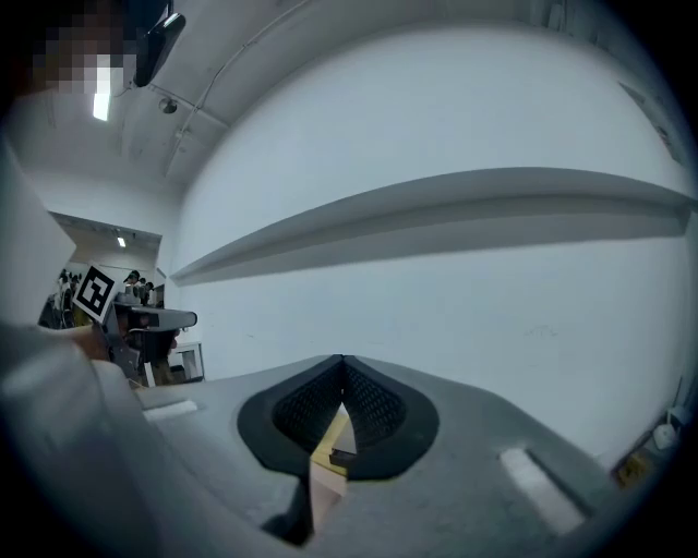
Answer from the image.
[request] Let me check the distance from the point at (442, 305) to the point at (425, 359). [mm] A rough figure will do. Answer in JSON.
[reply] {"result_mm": 171}
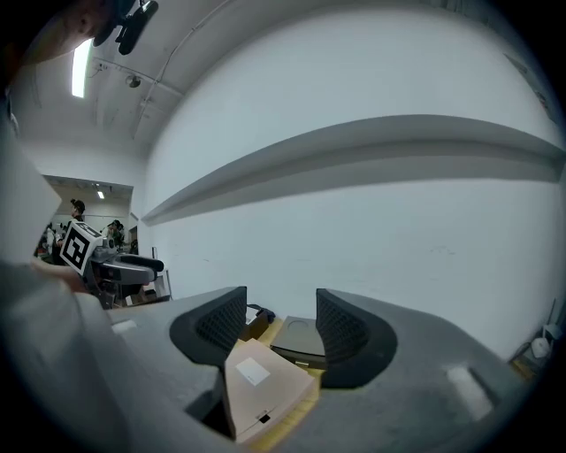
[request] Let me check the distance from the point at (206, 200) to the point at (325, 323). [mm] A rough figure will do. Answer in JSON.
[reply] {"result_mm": 1020}
